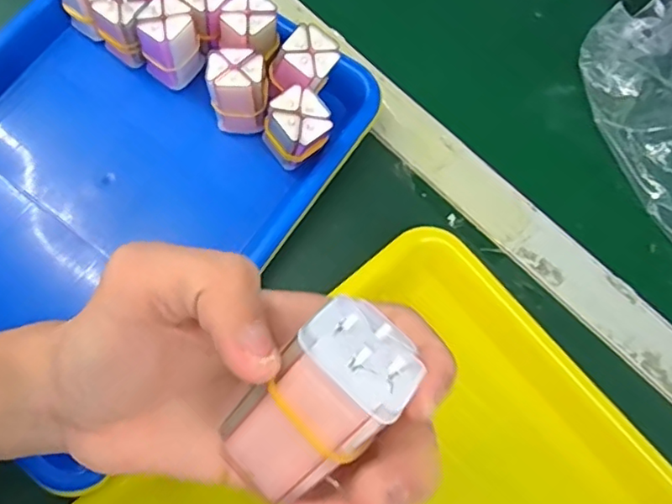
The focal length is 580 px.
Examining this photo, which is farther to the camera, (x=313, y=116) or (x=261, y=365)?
(x=313, y=116)

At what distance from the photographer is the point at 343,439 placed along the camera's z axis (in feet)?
0.54

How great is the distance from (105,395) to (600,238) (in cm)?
38.2

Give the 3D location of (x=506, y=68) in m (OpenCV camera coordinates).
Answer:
(0.134, -0.148, 0.484)

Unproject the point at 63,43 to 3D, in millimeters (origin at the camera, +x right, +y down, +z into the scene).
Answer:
(-206, -158, 401)

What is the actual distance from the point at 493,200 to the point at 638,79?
130mm

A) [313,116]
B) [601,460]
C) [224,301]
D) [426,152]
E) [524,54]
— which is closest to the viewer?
[224,301]

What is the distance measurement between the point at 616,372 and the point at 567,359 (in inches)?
1.74

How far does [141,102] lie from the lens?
40.0 cm

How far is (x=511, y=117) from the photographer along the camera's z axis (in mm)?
478

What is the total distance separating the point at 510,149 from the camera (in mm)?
471

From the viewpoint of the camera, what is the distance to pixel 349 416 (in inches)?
6.32

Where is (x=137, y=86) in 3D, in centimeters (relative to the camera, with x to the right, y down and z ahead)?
(-14.6, -12.2, 40.0)

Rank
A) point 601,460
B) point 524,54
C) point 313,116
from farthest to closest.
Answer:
point 524,54 → point 601,460 → point 313,116

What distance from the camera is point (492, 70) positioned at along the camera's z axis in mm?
483

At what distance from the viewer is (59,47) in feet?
1.31

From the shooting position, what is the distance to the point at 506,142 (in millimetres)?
472

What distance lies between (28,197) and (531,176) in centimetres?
37.1

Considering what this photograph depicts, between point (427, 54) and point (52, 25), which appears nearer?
point (52, 25)

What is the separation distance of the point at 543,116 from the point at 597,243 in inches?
4.20

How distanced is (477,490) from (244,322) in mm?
298

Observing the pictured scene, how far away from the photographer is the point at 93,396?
0.600 ft

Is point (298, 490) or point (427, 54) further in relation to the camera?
point (427, 54)
